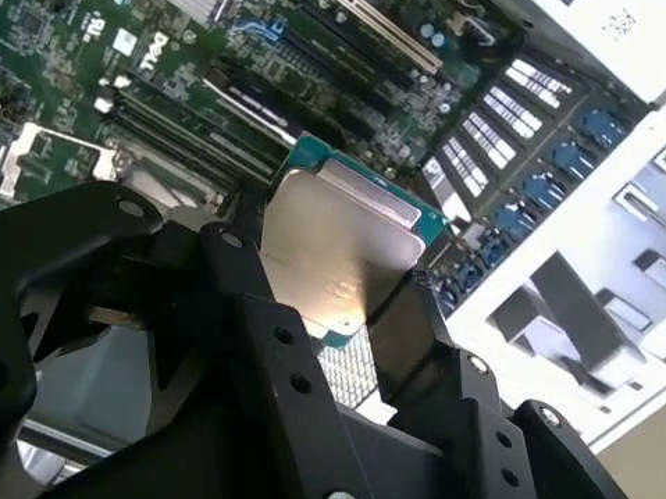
1. Judging from the image, how far is the board near (x=214, y=34) from the cpu near (x=334, y=263)?
26.6 centimeters
2. For this image, determine the depth of the spot at pixel (x=39, y=149).
38.2 centimeters
3. From where the camera stands, is the board near (x=214, y=34) or the spot at pixel (x=199, y=320) closer?
The spot at pixel (x=199, y=320)
4. What is the distance between the spot at pixel (x=24, y=31) and the spot at pixel (x=561, y=88), measured point to point?
32.6 centimeters
5. Is the spot at pixel (x=299, y=191) more in the foreground than the spot at pixel (x=561, y=88)?
Yes
6. Which of the cpu near (x=334, y=263) and the spot at pixel (x=244, y=174) is at the greater distance from the camera?
The spot at pixel (x=244, y=174)
